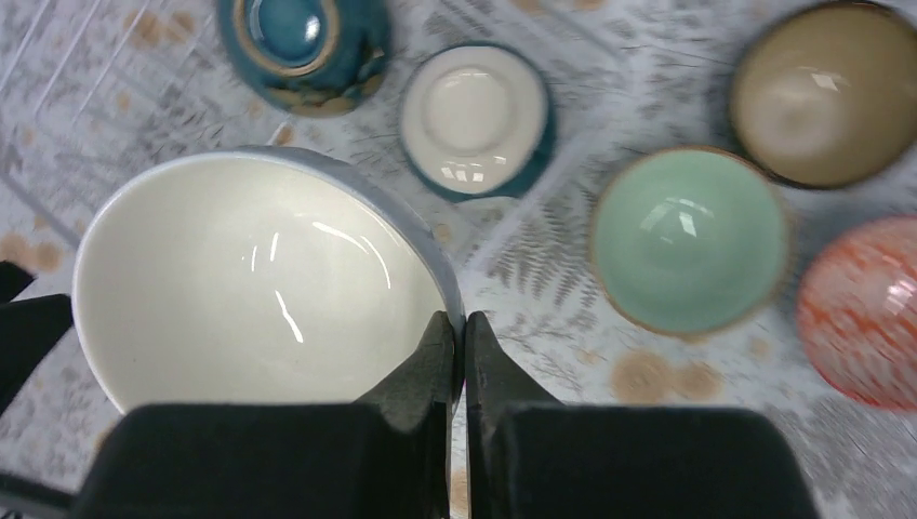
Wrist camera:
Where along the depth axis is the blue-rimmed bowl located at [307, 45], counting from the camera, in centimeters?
It's about 28.6 cm away.

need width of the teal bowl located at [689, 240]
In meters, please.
0.118 m wide.

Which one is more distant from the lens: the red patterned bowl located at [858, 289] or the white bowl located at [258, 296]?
The farther one is the red patterned bowl.

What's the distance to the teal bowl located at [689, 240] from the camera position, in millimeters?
That's 337 mm.

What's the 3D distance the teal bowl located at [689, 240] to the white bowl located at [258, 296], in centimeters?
Around 29.0 cm, point to point.

